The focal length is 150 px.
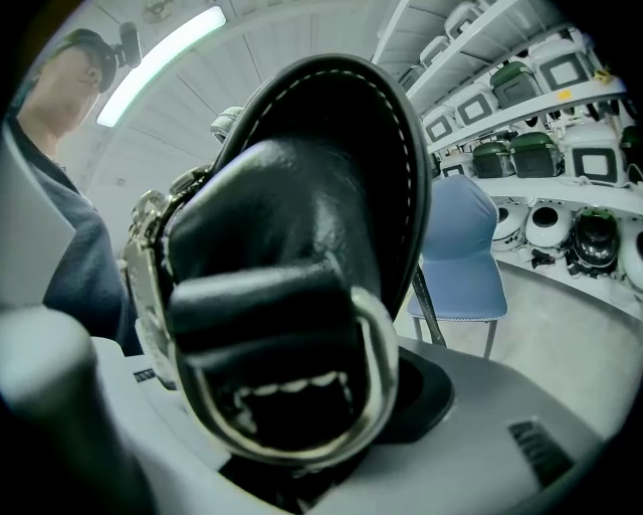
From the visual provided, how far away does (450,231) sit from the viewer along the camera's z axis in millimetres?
620

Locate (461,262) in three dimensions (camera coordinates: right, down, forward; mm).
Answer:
(703, 25, 608)

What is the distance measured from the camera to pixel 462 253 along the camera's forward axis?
61.2 centimetres

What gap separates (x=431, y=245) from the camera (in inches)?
28.18

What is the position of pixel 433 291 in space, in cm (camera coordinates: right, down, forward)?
(51.9, 15.9, 60.9)

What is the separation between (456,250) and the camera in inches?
24.84

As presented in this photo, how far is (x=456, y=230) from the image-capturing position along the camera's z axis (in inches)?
23.51

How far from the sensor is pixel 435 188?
2.023 ft

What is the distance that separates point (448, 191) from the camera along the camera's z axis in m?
0.574

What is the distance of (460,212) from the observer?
557 millimetres

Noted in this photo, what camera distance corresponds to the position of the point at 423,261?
783mm
